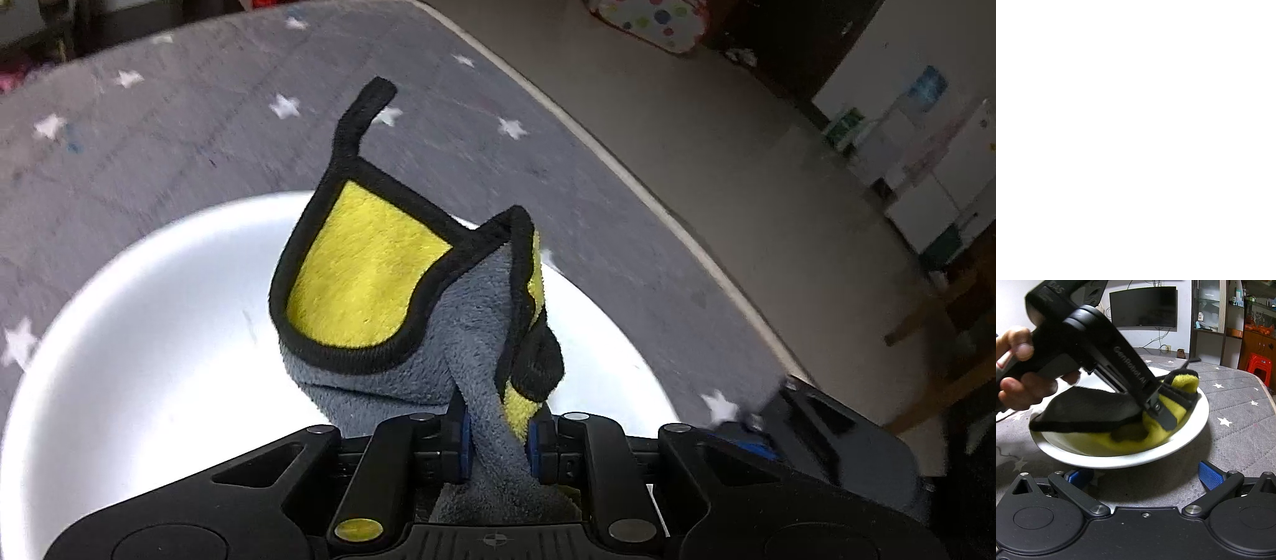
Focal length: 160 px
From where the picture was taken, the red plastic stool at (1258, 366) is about 4.6 ft away.
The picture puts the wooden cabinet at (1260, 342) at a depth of 4.7 ft.
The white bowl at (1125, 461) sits 0.4 ft from the camera.
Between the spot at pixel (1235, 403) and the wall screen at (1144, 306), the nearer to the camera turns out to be the spot at pixel (1235, 403).
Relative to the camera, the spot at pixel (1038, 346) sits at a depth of 0.3 ft.
